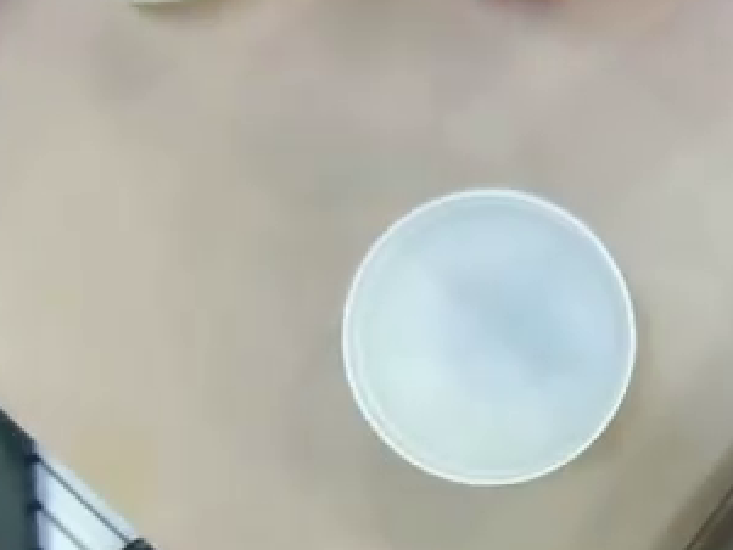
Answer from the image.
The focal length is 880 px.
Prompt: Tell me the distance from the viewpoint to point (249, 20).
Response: 423 millimetres.

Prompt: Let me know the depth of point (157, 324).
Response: 425 millimetres.

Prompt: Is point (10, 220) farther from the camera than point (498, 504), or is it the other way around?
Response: Point (10, 220).

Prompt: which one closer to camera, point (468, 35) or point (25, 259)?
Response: Point (468, 35).

